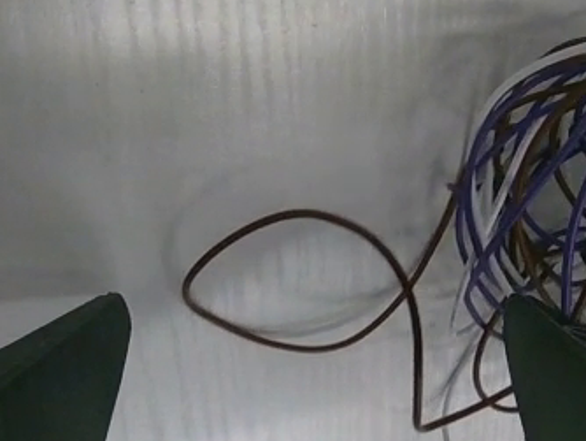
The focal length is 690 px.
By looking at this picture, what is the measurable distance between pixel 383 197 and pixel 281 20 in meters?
0.052

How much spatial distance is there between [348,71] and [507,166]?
4.8 cm

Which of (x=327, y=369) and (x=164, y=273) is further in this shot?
(x=327, y=369)

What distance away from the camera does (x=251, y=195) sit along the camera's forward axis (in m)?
0.164

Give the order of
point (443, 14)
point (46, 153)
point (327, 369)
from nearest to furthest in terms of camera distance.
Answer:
point (46, 153) < point (443, 14) < point (327, 369)

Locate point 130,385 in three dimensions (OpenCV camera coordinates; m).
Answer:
(-0.041, 0.041, 0.168)

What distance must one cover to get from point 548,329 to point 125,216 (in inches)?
3.64

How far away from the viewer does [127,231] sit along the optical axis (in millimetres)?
156

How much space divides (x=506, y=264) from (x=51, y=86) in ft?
0.384

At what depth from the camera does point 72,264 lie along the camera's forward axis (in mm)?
154

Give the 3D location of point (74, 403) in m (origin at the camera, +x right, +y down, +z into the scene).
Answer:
(-0.039, 0.032, 0.119)

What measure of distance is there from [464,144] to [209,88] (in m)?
0.070

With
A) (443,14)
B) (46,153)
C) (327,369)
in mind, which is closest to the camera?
(46,153)

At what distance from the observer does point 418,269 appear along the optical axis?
188mm

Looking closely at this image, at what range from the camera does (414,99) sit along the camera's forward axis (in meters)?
0.172

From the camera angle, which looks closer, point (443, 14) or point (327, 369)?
point (443, 14)

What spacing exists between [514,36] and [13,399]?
0.474ft

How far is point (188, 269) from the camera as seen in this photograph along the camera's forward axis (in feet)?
0.538

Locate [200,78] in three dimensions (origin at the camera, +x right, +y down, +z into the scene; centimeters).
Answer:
(-2.1, -3.1, 15.1)

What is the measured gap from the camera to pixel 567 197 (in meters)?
0.191

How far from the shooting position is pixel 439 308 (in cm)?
19.5

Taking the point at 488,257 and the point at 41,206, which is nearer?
the point at 41,206

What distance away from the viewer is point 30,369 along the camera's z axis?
0.102 meters
